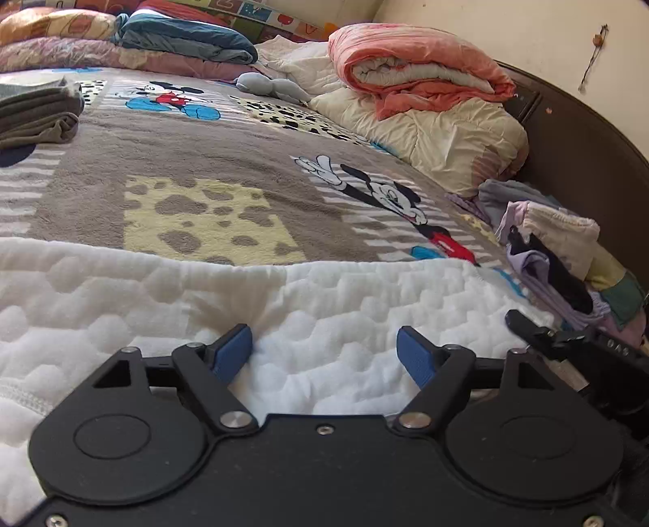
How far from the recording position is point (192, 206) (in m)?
0.238

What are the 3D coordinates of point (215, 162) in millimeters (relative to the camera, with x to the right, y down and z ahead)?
(-125, -112, 316)

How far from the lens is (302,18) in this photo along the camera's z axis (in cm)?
129.1

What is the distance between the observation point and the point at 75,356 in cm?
9.1

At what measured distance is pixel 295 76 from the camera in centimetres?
102.4

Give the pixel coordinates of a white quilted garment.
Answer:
(170, 308)

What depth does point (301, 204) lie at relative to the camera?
1.035ft

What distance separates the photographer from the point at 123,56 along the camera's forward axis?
65.5 cm

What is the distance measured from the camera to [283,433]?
0.184 feet

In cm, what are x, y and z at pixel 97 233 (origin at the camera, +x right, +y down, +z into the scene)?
(-15.7, -1.9, 16.3)

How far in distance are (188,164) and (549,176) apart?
1049 mm

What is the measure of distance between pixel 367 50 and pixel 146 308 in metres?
0.868

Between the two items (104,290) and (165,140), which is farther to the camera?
(165,140)

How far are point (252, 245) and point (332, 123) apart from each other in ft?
2.390

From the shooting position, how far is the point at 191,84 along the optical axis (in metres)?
0.696

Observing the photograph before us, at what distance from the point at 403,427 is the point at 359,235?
26.1cm

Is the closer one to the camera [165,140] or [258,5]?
[165,140]

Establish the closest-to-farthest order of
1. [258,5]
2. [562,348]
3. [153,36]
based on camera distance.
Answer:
[562,348], [153,36], [258,5]
